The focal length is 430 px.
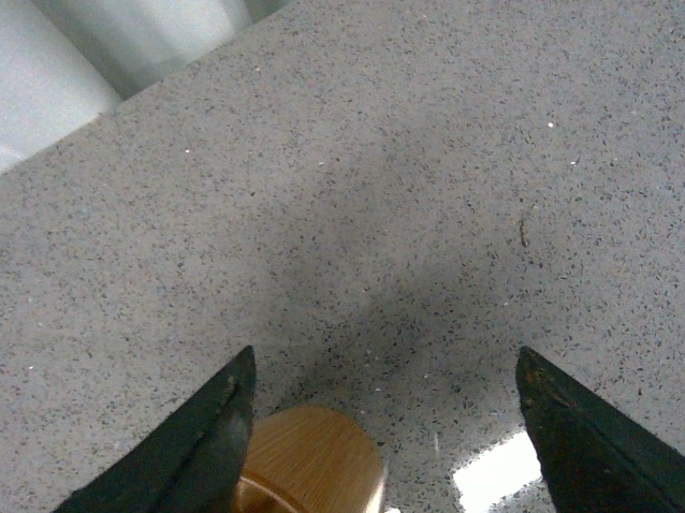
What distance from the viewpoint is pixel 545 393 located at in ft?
0.281

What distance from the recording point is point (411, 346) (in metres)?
0.233

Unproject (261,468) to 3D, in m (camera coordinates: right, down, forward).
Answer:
(-0.022, 0.057, 0.114)

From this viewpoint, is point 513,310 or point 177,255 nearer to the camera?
point 513,310

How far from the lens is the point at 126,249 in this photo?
0.266 m

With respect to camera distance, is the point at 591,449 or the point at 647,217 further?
the point at 647,217

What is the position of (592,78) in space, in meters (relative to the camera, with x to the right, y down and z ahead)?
(0.151, -0.108, 0.257)

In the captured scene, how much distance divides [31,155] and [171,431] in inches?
11.91

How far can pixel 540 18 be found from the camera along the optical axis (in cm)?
27.1

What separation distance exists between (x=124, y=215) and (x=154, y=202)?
21 mm

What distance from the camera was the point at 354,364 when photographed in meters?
0.234

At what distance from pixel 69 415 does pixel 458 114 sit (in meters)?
0.294

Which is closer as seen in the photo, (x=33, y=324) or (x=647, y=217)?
(x=647, y=217)

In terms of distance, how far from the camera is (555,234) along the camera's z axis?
0.781 ft

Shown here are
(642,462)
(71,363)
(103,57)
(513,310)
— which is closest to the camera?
(642,462)

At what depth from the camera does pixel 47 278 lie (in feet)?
0.878

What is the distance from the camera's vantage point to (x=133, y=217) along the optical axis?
0.271 metres

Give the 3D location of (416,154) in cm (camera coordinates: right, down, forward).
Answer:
(4.5, -6.2, 26.0)

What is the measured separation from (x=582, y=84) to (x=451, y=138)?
0.086m

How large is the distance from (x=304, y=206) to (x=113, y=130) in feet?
0.479

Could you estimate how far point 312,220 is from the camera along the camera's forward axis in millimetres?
257

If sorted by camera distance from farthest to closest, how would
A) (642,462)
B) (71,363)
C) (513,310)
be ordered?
(71,363) > (513,310) > (642,462)

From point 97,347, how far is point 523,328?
0.806ft
